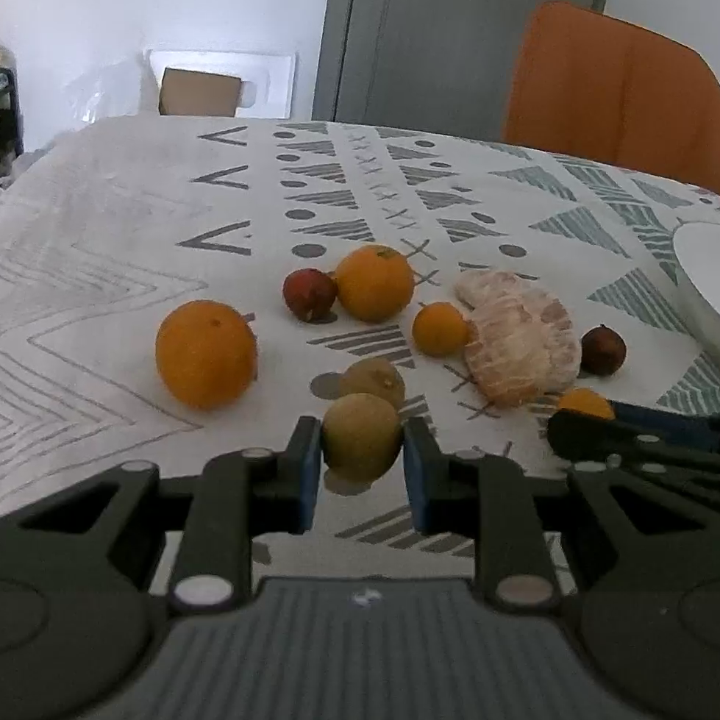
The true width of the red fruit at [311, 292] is 1.0 in.
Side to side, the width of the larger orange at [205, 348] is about 1.6 in.
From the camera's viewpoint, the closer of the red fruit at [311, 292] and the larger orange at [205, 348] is the larger orange.
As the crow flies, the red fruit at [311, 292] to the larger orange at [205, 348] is 2.8 in.
